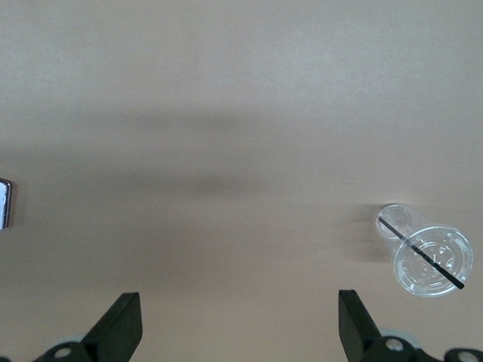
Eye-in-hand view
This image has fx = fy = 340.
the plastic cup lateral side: Right.
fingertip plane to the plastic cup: 9.5 inches.
